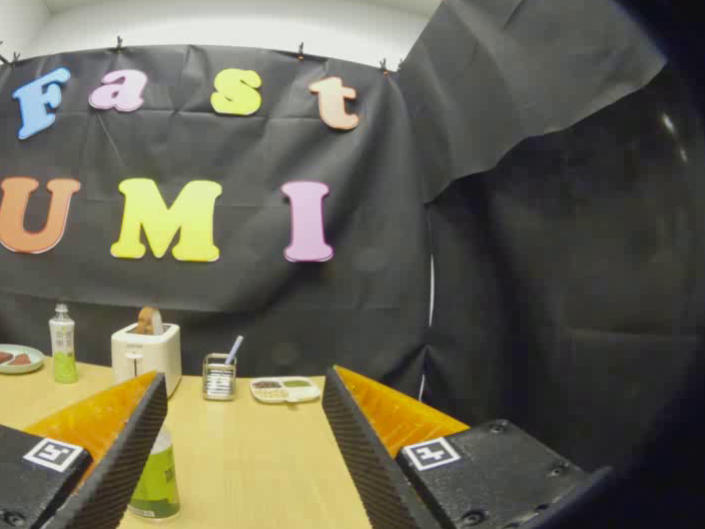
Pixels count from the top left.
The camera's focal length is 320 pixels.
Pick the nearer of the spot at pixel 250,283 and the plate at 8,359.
The plate at 8,359 sits closer.
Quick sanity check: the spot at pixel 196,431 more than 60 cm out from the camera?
no
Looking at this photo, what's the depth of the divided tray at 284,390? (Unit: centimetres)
It's roughly 67 cm from the lens.
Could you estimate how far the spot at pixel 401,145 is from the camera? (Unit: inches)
The spot at pixel 401,145 sits about 44 in away.
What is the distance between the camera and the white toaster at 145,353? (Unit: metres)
Depth: 0.51 m.
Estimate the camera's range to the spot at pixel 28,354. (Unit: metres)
0.48 m, roughly.
